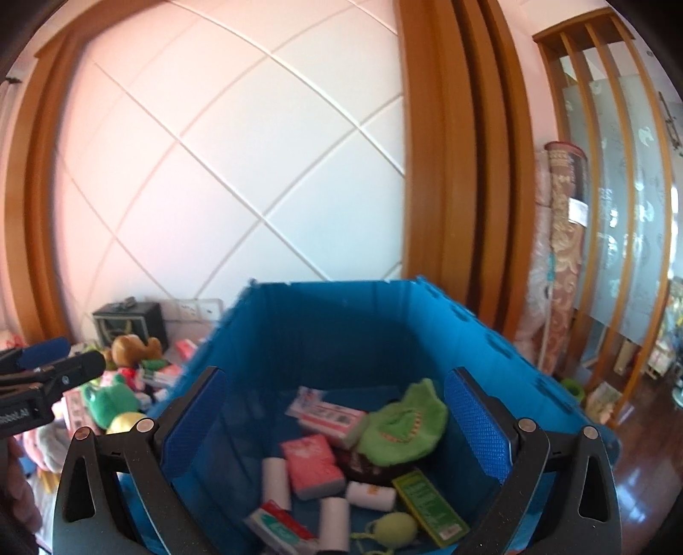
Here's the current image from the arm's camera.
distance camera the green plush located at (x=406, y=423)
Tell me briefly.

The green plush located at (x=406, y=423) has a depth from the camera of 45.0 cm.

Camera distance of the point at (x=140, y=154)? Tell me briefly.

The distance between the lens and the point at (x=140, y=154) is 62.2 cm.

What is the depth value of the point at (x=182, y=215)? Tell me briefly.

The point at (x=182, y=215) appears at a camera distance of 71.5 cm.

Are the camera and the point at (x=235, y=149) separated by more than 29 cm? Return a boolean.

True

